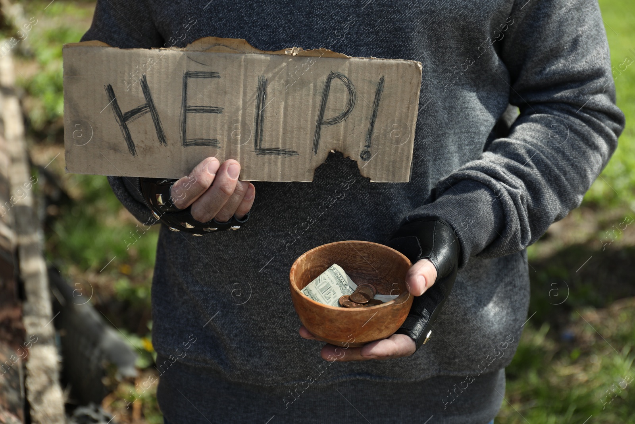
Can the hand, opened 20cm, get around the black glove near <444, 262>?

Yes

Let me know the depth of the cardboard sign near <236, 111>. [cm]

It's roughly 86.5cm from the lens.

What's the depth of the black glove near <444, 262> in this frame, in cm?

It's roughly 83.5cm from the lens.

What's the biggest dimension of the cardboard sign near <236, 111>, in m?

I make the cardboard sign near <236, 111> about 0.388m.

